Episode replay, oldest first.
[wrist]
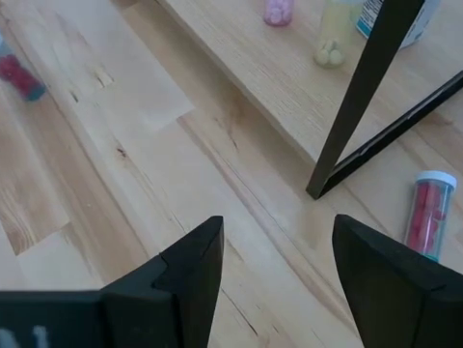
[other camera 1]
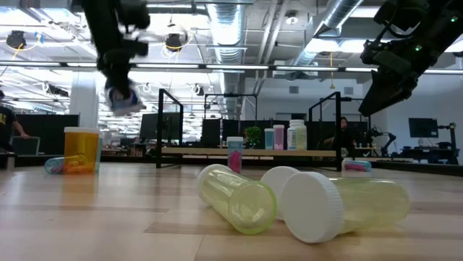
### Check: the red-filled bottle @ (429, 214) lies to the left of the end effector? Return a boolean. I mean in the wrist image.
false

